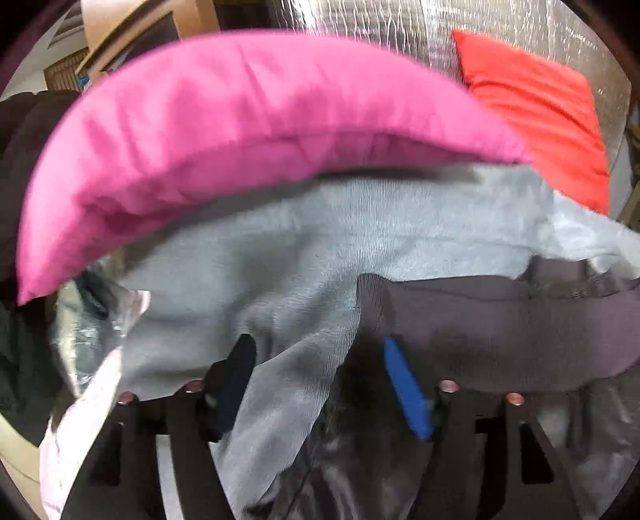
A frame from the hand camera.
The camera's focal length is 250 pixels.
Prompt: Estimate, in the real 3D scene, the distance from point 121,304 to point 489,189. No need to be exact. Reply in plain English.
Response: In the real scene, point 121,304 and point 489,189 are separated by 0.35 metres, point to point.

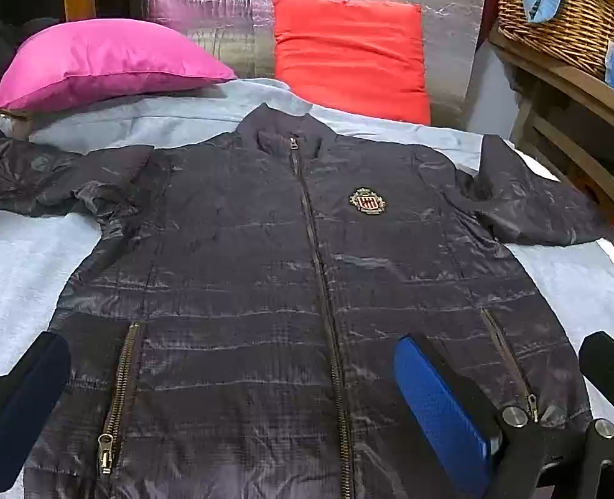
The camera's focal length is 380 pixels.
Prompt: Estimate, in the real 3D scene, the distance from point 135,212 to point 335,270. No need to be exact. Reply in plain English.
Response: In the real scene, point 135,212 and point 335,270 are separated by 0.23 metres, point to point.

